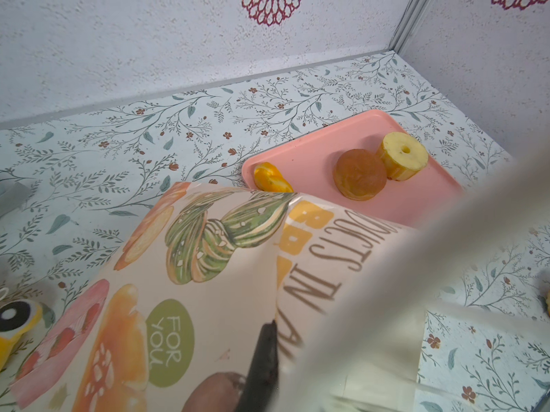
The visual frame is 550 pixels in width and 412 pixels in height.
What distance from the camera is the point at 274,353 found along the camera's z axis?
72 mm

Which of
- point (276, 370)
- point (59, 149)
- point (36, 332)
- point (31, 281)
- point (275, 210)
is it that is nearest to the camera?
point (276, 370)

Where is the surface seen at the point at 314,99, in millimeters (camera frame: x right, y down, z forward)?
(91, -236, 544)

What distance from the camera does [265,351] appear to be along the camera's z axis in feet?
0.234

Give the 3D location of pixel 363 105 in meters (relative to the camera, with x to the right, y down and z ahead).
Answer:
(0.216, -0.229, 0.559)

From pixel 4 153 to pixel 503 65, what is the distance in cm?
104.0

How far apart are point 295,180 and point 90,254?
324mm

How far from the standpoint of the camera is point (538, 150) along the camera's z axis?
55.1 cm

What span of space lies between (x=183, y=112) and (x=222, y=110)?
0.077 metres

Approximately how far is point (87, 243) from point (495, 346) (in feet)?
1.970

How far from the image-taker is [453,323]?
0.342 m

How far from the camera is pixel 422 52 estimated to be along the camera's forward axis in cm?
69.6

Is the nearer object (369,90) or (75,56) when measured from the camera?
(75,56)

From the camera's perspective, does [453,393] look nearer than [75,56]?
Yes

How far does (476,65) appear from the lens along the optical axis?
23.66 inches

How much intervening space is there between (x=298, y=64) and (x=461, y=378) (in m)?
0.686

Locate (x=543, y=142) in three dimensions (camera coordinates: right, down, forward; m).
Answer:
(0.637, -0.140, 0.540)

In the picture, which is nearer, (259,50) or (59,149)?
(59,149)

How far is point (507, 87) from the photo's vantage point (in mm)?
563

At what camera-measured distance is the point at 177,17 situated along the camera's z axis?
1.413 feet

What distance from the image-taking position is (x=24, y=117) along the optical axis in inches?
16.62

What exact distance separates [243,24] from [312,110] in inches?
8.75

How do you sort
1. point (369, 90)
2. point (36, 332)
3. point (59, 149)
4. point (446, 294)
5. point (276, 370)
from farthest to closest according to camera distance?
point (369, 90), point (59, 149), point (446, 294), point (36, 332), point (276, 370)
